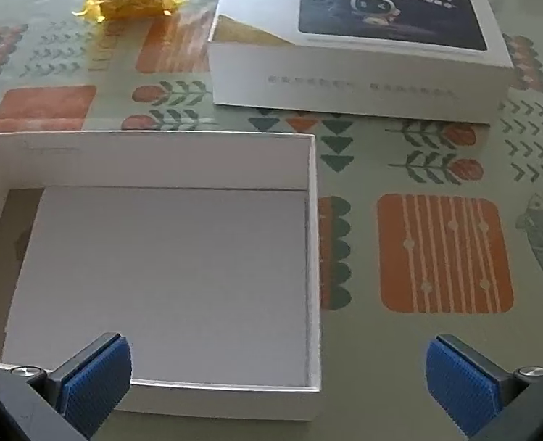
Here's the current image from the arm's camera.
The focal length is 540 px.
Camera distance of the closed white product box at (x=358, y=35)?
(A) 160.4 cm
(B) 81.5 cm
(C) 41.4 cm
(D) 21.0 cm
C
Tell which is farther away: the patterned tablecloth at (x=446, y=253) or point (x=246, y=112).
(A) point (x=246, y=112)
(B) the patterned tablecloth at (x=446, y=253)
A
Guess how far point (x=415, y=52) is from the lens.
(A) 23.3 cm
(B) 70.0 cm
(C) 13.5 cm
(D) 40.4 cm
D
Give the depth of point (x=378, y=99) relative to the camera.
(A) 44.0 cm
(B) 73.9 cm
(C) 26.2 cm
A
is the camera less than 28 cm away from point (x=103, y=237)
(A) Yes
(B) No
B
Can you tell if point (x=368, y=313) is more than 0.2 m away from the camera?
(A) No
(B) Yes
B
